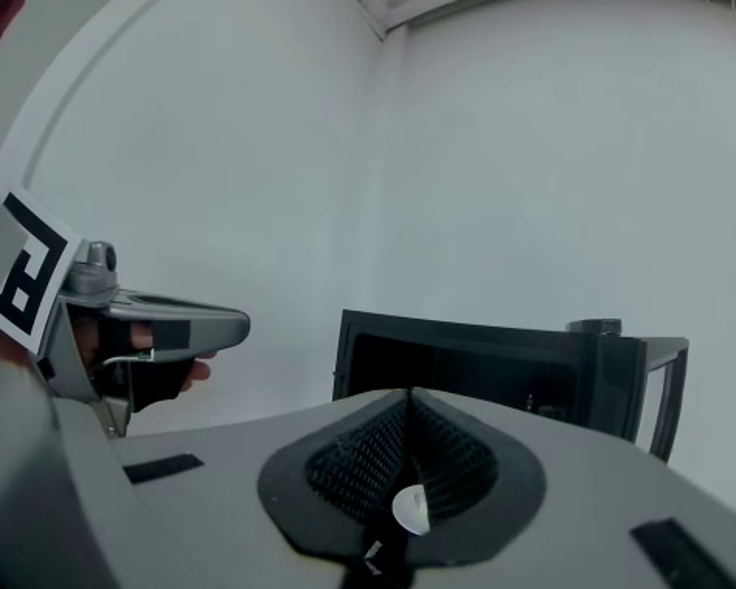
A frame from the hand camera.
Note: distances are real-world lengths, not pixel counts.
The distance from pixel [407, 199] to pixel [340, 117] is fifty-six centimetres.
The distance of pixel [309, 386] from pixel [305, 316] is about twenty-seven centimetres.
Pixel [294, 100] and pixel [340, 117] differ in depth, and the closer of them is pixel [294, 100].
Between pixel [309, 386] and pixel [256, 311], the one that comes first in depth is pixel [256, 311].
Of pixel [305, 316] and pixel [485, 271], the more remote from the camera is pixel [305, 316].
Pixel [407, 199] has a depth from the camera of eighty-four centimetres.
